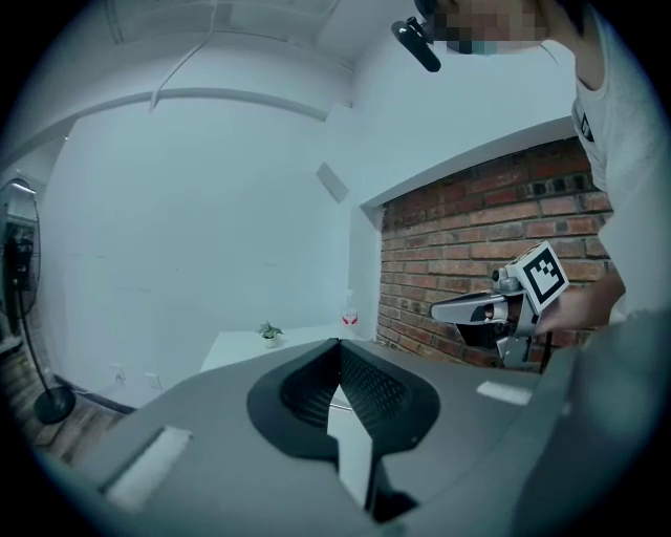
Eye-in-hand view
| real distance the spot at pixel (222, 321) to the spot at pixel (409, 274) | 92.0 cm |
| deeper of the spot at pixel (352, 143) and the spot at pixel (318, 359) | the spot at pixel (352, 143) |
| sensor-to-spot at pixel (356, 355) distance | 8.7 cm |
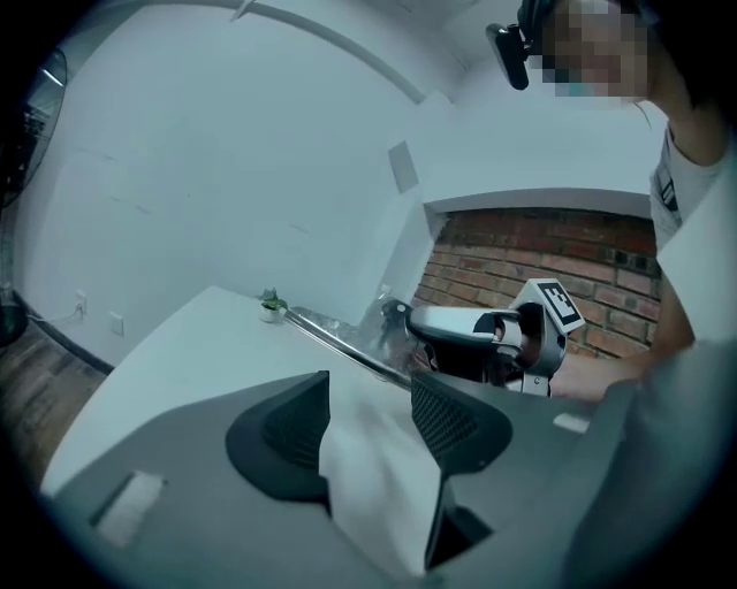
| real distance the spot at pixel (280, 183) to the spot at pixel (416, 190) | 59.2 cm |
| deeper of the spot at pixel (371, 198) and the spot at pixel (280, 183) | the spot at pixel (371, 198) |
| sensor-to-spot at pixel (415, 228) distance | 75.6 cm |
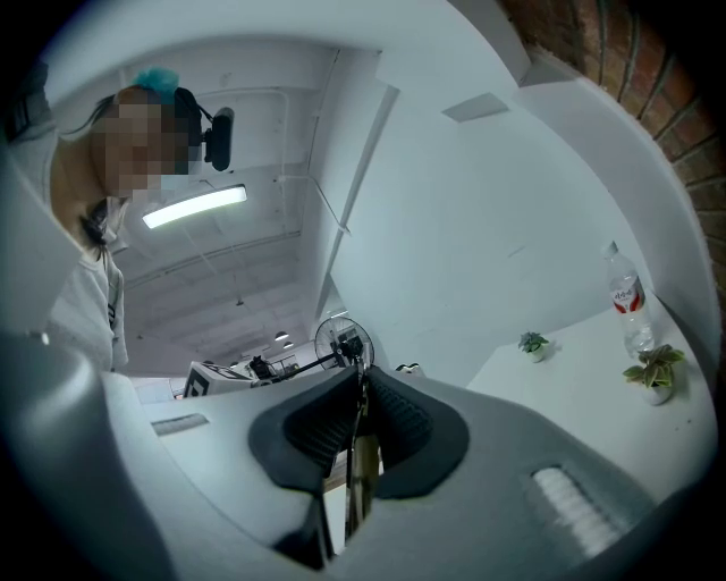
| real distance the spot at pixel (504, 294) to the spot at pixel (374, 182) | 105.7 cm |
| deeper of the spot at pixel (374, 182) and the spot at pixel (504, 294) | the spot at pixel (374, 182) |
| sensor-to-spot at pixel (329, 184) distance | 158.8 cm |
